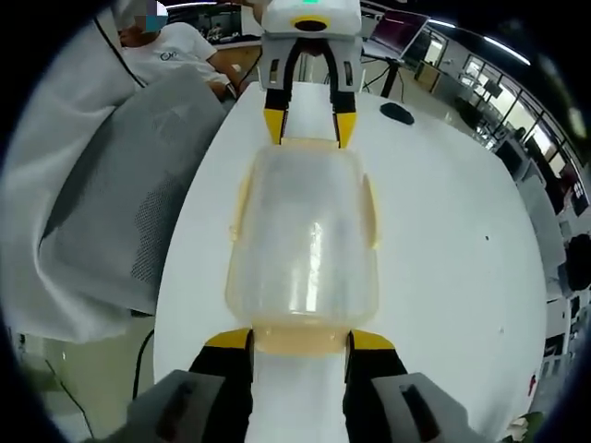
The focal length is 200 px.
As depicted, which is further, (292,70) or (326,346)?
(292,70)

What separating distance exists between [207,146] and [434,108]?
3.889 m

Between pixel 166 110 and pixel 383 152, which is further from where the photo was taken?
pixel 383 152

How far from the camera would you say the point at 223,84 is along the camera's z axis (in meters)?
0.607

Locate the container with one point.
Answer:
(305, 240)

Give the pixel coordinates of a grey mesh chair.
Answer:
(120,203)

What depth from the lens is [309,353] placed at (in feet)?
0.361

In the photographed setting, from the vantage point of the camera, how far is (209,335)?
0.613 feet

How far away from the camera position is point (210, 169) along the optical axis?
287 mm

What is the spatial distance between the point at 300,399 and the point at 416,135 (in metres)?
0.590

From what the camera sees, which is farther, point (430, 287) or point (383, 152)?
point (383, 152)

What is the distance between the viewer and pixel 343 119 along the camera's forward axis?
0.552ft

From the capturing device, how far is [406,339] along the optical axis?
19.5 centimetres

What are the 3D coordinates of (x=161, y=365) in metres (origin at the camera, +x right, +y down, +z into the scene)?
(-0.172, 0.166, 0.159)

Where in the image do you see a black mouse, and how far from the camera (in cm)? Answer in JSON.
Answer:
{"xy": [399, 113], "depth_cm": 39.8}

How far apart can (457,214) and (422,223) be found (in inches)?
4.65

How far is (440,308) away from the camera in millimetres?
211

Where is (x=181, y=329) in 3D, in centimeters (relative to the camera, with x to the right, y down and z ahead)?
(-13.9, 11.5, 18.4)

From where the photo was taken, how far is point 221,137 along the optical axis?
0.324 m

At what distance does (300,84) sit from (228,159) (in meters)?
0.386
